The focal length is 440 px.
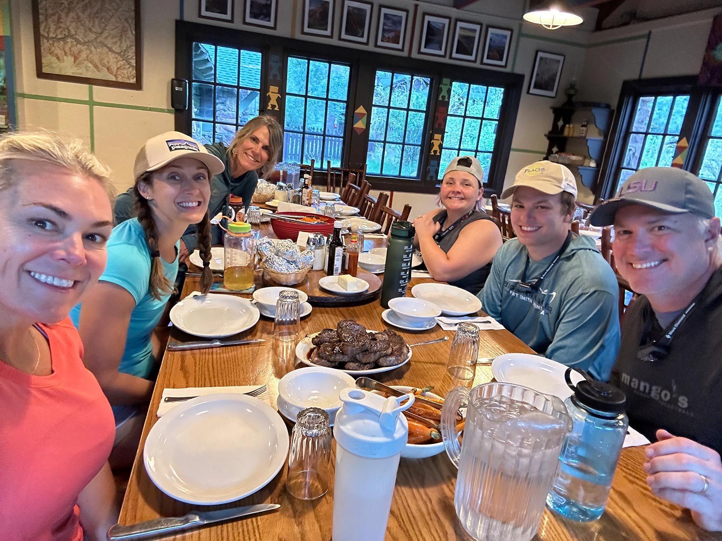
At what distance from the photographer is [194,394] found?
39.4 inches

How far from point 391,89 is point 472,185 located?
3721 millimetres

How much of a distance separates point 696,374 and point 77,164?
1497mm

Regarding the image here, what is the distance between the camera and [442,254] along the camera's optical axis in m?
2.25

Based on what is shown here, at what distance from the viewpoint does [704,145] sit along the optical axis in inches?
178

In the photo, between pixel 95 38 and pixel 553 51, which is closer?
pixel 95 38

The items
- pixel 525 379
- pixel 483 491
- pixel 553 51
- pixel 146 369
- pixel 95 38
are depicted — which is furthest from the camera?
pixel 553 51

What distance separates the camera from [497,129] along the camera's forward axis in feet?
20.1

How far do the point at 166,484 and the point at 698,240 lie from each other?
1346mm

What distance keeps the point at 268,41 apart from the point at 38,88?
97.6 inches

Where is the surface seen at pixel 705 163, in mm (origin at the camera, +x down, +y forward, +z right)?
(-1111, 4559, 3573)

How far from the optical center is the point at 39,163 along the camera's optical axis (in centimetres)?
79

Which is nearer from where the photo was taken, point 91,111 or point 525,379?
point 525,379

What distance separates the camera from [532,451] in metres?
0.64

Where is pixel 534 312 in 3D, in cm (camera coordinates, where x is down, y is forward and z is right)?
(17, 179, 70)

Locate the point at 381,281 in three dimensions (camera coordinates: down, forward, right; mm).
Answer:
(48, 1977, 92)

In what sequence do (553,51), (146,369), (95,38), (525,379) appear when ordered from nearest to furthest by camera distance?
(525,379) < (146,369) < (95,38) < (553,51)

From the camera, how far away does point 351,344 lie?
1.15 meters

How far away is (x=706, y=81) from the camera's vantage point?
4348 mm

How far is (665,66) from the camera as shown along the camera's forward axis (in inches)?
192

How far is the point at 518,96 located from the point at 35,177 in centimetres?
622

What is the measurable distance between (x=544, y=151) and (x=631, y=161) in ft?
3.84

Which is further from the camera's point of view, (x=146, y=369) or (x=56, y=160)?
(x=146, y=369)
